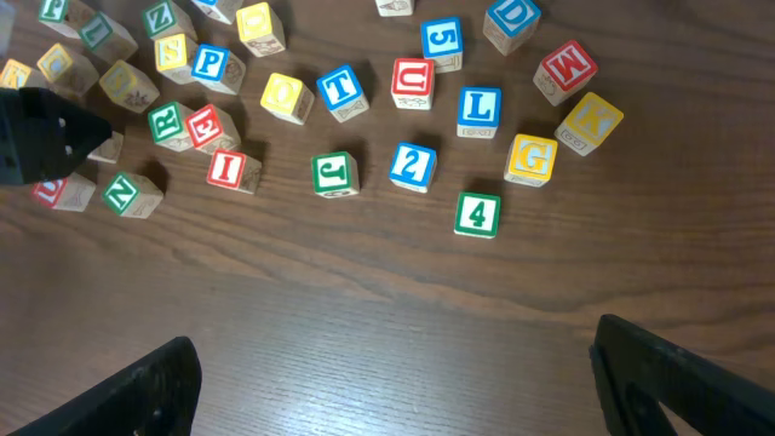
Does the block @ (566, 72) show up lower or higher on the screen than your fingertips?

higher

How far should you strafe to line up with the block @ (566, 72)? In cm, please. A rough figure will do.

right by 13 cm

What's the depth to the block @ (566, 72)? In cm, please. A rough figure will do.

29 cm

